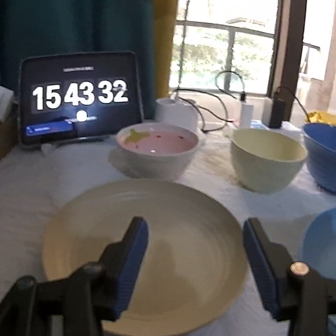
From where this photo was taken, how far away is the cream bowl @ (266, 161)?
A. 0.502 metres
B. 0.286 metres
B
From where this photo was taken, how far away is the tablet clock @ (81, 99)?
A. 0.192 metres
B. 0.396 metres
B
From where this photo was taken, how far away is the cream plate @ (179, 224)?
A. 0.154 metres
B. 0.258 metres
B
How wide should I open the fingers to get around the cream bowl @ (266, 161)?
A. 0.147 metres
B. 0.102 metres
B
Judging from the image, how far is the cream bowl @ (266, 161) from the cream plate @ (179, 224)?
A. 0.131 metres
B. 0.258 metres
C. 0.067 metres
A
